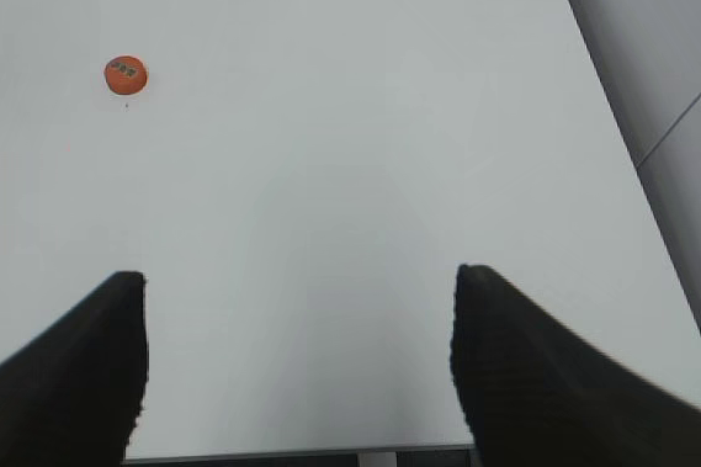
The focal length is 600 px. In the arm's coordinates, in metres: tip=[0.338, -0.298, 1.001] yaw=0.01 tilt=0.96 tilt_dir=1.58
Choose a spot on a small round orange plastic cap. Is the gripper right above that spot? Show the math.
Small round orange plastic cap: at (125, 72)
Going straight down, the gripper lands at: (292, 464)
Gap right in the image: about -0.124 m
Gap up in the image: about 0.267 m
Image right, in the arm's axes = (cos(yaw), sin(yaw)) = (cos(0.01), sin(0.01)) = (1.000, 0.010)
Image up, in the arm's axes = (-sin(yaw), cos(yaw)) = (-0.010, 1.000)
Move = gap right * image right + gap up * image up = -0.124 * (1.000, 0.010) + 0.267 * (-0.010, 1.000) = (-0.127, 0.266) m
Target = tip + move = (0.338, -0.298) + (-0.127, 0.266) = (0.211, -0.032) m
Length of the move = sqrt((-0.127)^2 + 0.266^2) = 0.295 m
Lined up (within 0.02 m)? 0.295 >= 0.02, so no
